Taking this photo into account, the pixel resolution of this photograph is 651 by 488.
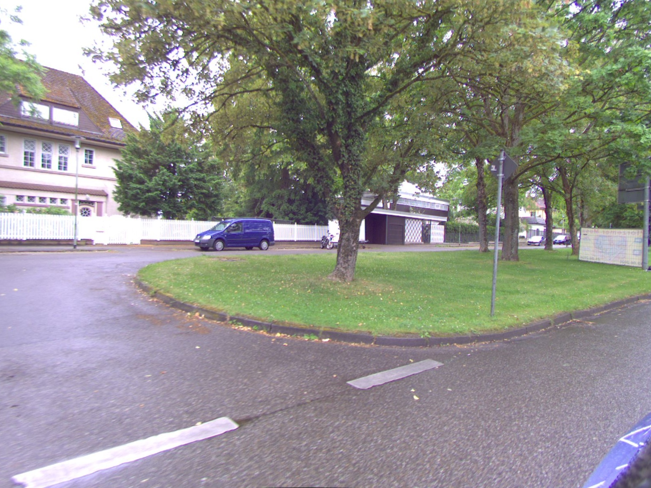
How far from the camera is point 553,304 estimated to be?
8850mm

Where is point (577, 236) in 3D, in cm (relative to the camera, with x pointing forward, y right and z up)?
(2678, 1622, 51)

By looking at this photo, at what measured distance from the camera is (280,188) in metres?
32.5

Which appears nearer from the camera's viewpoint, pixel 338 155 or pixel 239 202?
pixel 338 155

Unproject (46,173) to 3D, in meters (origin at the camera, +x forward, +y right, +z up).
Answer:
(25.74, -18.35, 4.47)

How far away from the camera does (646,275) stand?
634 inches

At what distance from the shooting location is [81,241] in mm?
20853

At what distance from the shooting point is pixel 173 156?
2394 cm

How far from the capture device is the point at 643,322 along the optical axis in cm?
809

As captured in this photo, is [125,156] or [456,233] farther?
[456,233]

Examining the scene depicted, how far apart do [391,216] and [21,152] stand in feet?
101

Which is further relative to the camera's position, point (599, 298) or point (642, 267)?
point (642, 267)

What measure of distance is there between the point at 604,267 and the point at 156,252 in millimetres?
19615

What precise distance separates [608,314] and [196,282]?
29.6 ft

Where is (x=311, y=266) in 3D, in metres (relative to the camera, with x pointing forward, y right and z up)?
(13.62, -0.50, -0.74)

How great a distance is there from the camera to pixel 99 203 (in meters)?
27.9

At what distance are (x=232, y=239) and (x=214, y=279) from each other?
12.5 metres

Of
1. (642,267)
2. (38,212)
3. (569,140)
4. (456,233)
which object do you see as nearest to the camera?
(569,140)

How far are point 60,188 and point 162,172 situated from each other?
8.77 metres

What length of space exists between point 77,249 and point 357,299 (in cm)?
1548

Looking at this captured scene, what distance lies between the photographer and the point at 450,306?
27.4 feet

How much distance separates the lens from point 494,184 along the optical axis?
2762cm

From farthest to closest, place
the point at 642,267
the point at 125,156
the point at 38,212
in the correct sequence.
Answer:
the point at 125,156 → the point at 38,212 → the point at 642,267
